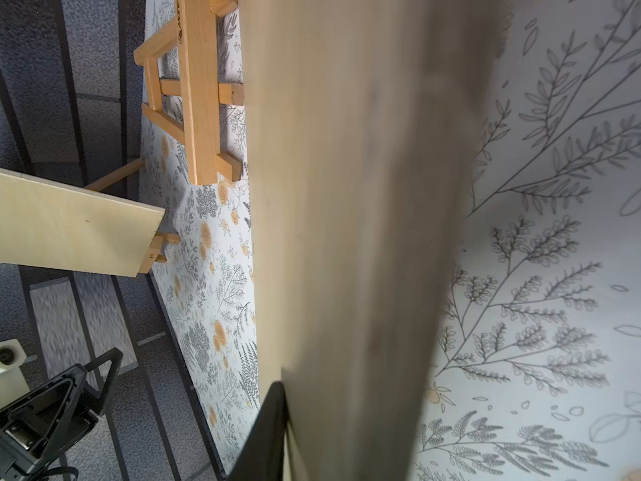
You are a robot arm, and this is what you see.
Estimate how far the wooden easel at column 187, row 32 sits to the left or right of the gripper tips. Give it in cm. Around 12.2 centimetres left.
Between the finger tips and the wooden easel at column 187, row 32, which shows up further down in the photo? The finger tips are further down in the photo.
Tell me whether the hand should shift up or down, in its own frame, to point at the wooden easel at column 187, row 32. Move the gripper up.
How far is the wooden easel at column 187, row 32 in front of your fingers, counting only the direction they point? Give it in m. Close to 0.255 metres.
